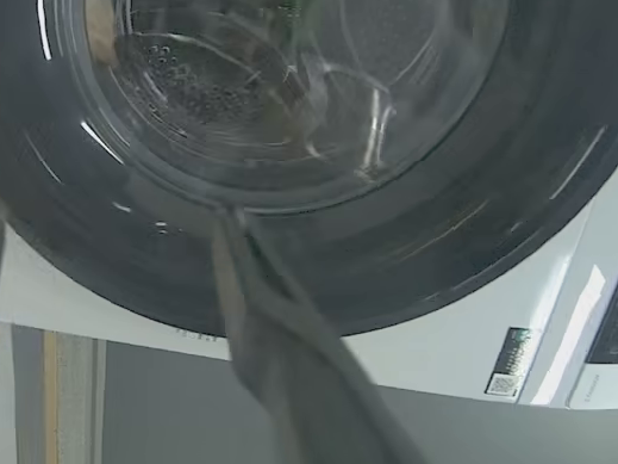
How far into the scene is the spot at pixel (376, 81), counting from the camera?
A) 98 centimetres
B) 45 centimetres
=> B)
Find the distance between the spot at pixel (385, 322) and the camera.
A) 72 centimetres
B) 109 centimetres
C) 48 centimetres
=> C)
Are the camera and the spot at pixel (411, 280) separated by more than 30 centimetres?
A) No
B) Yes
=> B)
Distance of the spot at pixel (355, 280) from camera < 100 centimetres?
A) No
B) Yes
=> B)
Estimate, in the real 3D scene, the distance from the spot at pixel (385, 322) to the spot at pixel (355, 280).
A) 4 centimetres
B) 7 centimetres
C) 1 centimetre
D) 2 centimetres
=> A)
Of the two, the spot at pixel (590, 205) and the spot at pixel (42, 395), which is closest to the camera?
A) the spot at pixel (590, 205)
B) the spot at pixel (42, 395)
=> A)
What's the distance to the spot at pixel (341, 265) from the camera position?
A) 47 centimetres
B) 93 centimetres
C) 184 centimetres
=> A)
